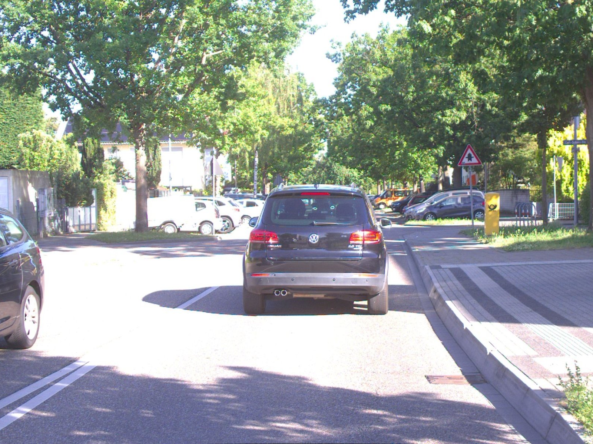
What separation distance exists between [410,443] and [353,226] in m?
7.09

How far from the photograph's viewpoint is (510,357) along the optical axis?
1090 cm

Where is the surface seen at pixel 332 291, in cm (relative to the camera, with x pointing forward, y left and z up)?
(1509, -43, -82)

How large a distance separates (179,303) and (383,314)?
11.6 ft

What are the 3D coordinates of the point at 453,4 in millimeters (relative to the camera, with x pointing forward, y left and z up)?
(30008, -3717, 5120)

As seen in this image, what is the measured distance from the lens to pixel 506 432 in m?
8.58

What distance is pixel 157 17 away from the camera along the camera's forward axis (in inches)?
1663

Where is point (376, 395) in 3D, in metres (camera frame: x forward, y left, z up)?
(10.00, -0.63, -1.36)

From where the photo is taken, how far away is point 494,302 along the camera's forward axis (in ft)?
52.0

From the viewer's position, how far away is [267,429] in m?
8.51

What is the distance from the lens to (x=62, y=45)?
4548cm

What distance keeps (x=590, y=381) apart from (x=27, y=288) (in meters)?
5.40

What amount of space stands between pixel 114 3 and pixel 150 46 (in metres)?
1.75

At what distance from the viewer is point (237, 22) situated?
140 feet

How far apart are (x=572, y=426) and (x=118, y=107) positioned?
37.2m

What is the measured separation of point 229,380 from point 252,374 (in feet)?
1.13

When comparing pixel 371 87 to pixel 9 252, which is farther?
pixel 371 87

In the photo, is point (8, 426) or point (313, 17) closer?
point (8, 426)

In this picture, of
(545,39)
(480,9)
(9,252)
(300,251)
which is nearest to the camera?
(9,252)

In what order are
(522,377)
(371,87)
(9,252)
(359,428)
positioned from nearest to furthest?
(359,428), (522,377), (9,252), (371,87)

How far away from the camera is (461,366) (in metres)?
11.8

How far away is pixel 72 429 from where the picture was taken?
27.8ft

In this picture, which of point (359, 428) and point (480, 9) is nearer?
point (359, 428)
